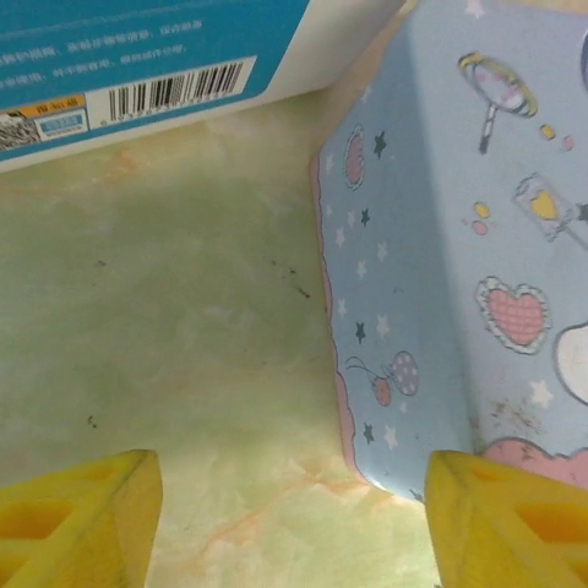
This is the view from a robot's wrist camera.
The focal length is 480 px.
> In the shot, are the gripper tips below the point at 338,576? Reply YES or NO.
NO
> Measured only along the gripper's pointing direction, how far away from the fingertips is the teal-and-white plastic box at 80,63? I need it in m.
approximately 0.047 m
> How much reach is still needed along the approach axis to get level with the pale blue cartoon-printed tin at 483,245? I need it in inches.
approximately 1.1 in
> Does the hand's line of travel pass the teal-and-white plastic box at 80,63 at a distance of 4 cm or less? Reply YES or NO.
NO
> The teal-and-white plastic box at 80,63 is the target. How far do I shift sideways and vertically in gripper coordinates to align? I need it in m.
0.047 m to the left and 0.066 m up
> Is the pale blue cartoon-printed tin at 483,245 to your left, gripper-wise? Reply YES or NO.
NO
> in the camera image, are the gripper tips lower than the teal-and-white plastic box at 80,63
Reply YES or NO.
YES
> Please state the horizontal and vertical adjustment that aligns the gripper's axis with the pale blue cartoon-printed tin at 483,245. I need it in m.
0.041 m to the right and 0.031 m up
